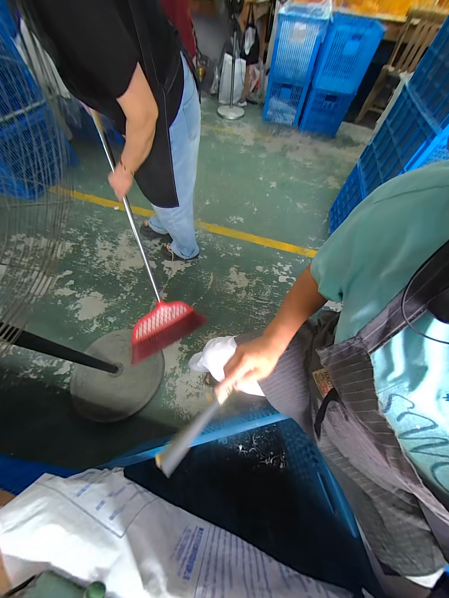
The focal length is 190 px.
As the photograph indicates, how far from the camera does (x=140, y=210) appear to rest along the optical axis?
1.59 m

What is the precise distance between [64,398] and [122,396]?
27.9 cm

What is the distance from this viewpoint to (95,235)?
4.702 ft

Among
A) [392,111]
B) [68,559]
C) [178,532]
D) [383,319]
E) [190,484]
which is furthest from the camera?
[392,111]

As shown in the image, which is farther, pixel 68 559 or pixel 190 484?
pixel 190 484

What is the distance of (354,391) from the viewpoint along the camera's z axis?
0.22 meters

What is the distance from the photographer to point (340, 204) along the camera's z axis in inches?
59.16

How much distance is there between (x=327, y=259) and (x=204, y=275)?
106.0 centimetres

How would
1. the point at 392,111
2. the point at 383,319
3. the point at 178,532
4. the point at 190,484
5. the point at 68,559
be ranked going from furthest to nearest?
the point at 392,111
the point at 190,484
the point at 178,532
the point at 68,559
the point at 383,319

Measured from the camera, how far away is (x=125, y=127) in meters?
0.57

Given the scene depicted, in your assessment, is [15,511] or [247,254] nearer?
[15,511]

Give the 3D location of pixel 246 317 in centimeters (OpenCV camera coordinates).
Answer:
(13.9, 11.4, 118.8)

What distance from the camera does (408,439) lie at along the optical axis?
0.647 ft

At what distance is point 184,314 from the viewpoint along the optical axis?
0.94 m

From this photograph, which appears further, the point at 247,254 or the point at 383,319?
the point at 247,254

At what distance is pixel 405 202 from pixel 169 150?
2.801ft

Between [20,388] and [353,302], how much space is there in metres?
1.38

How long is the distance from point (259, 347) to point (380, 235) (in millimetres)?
233

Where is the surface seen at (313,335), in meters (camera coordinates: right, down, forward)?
(0.218, 0.090, 0.468)

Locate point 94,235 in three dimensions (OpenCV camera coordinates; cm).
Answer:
(-98.1, -47.6, 143.5)

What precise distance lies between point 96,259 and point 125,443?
1.16m

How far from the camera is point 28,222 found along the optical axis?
149.9 cm

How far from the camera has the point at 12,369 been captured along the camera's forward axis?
0.99 meters
